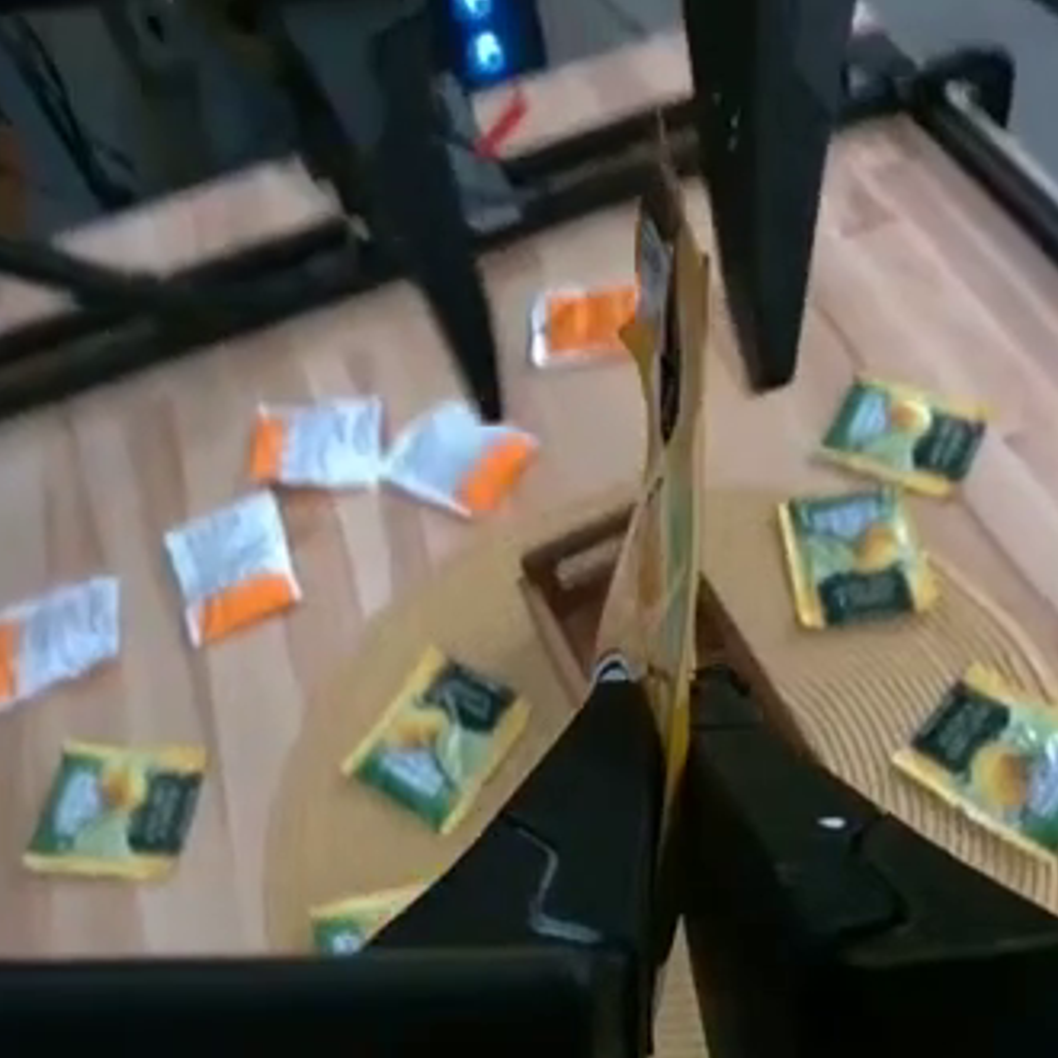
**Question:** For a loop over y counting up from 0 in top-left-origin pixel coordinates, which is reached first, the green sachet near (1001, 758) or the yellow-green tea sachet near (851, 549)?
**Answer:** the yellow-green tea sachet

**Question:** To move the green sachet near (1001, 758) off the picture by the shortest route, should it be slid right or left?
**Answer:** right

